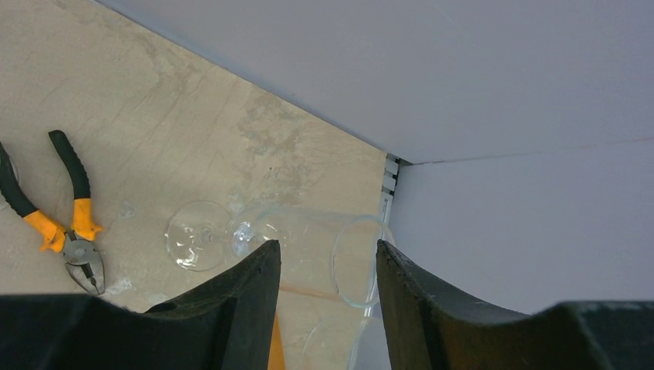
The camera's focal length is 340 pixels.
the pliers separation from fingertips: 25.0 cm
